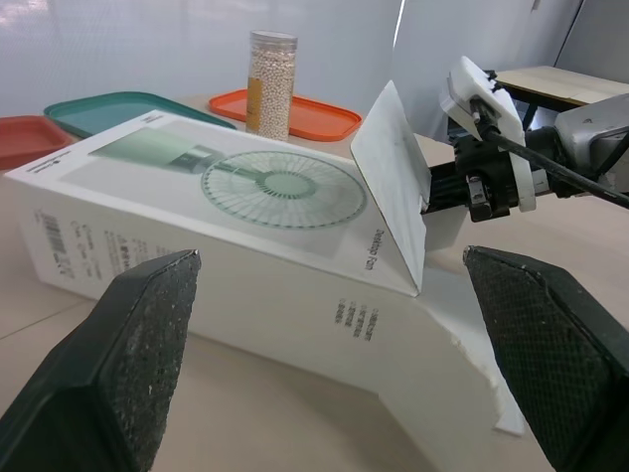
<question>Which is farther out, the surface at 431,320 or the box located at 216,197?</question>
<answer>The box located at 216,197.</answer>
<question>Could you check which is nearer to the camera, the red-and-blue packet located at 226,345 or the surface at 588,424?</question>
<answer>No red-and-blue packet in view, so I can't say.</answer>
